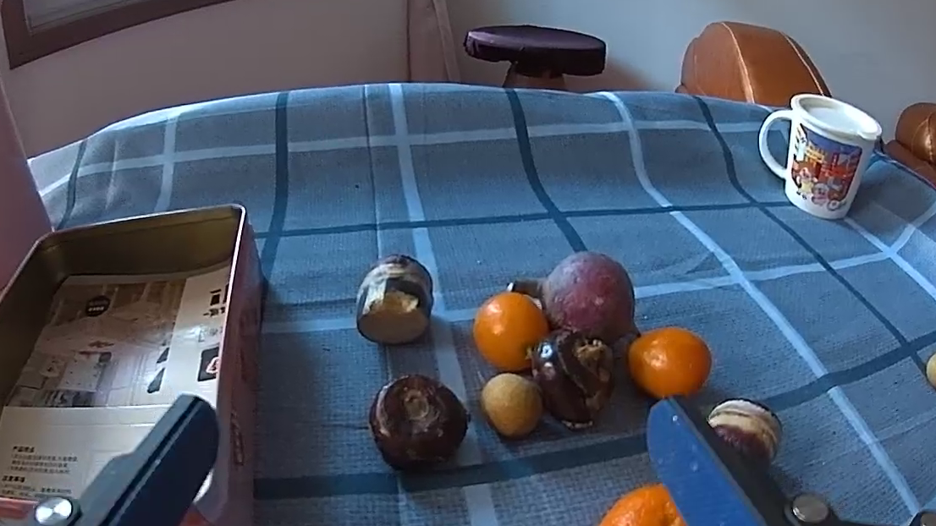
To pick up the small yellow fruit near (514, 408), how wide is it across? About 25 mm.
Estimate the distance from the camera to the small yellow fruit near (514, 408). About 206 mm.
